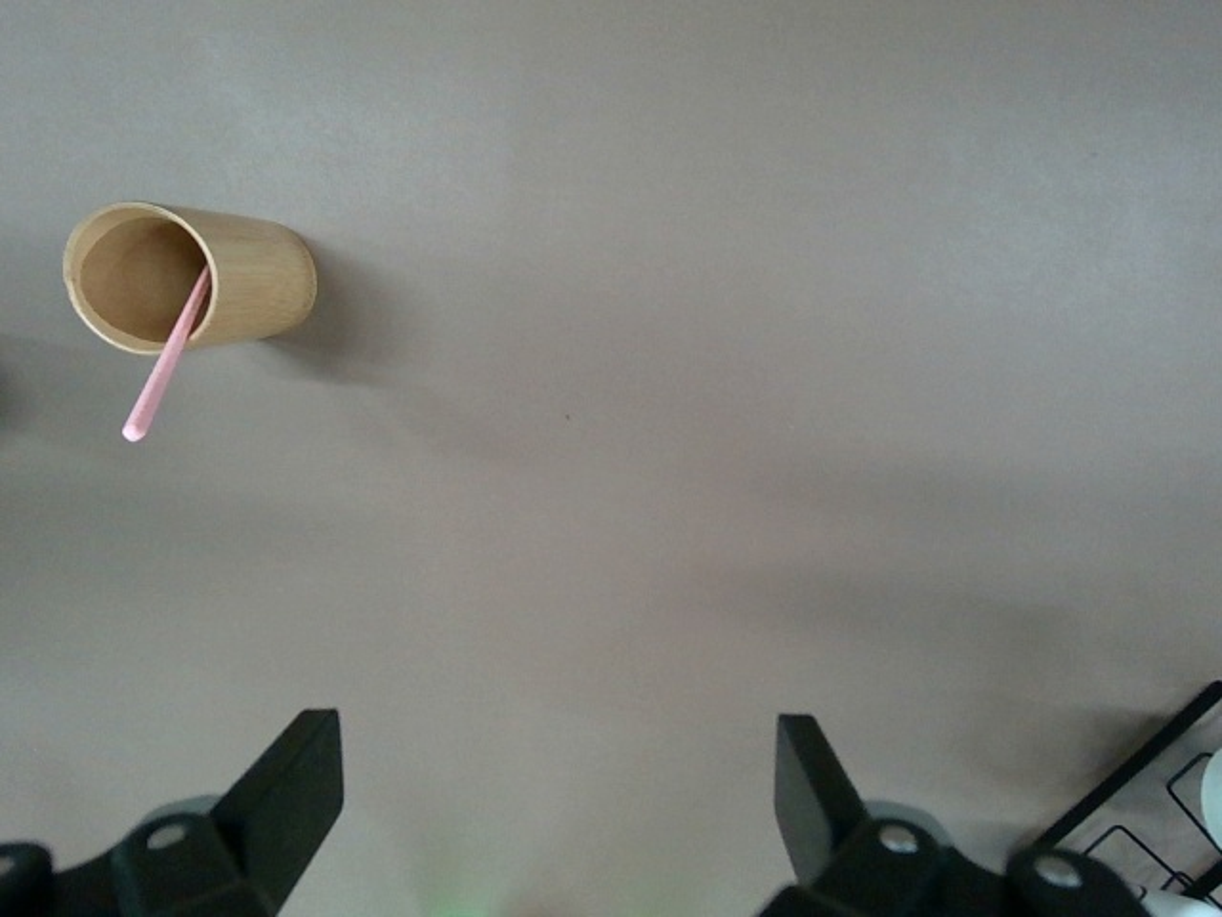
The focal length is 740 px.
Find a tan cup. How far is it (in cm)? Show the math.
Location: (134, 256)
Edges: (65, 277), (316, 277)
Size in the image = 316 − 65 = 251 px
True size ≈ 14.3 cm
Depth = focal length × true size ÷ size in the image = 740 × 14.3 ÷ 251 = 42.2 cm
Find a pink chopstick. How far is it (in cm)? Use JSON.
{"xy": [142, 415], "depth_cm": 33.1}
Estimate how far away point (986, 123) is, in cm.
47.2
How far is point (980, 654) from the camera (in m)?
0.564
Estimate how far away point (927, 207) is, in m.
0.485
